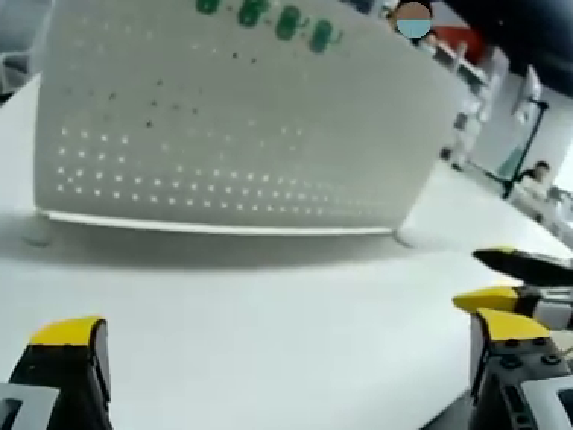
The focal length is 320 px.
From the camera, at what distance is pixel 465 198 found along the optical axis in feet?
4.36

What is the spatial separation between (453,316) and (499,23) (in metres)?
4.71

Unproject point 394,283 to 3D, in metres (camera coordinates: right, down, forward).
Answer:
(0.187, 0.123, 0.537)

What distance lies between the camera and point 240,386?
283 millimetres

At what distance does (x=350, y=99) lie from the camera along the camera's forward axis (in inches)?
17.76

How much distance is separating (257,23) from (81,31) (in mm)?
203

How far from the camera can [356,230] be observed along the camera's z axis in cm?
64.7

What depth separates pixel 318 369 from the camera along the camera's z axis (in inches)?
13.04

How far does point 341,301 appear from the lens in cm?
45.1

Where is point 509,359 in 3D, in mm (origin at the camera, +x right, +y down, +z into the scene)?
(65, 46, 72)

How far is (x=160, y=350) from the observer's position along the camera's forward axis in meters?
0.28

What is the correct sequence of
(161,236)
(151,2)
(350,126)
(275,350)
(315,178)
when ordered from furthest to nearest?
(315,178) > (350,126) > (161,236) > (275,350) > (151,2)

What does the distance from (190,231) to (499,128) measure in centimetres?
536.3

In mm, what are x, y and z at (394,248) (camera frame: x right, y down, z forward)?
(225, 74, 652)

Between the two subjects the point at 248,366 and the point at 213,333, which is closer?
the point at 248,366

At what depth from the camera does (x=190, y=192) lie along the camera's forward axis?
1.395 ft

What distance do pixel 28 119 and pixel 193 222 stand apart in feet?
1.59

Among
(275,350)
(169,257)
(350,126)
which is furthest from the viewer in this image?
(350,126)

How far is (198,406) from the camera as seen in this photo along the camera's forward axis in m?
0.25

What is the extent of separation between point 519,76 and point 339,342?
5.74 meters

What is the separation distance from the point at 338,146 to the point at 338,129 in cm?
2.9

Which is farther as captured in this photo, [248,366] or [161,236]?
[161,236]

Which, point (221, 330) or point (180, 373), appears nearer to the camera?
point (180, 373)
